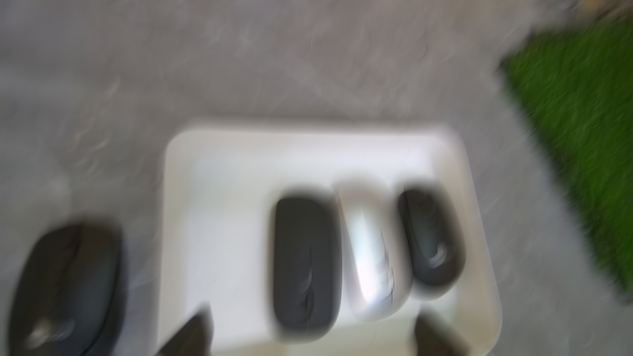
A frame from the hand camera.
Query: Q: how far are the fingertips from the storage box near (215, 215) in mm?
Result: roughly 158 mm
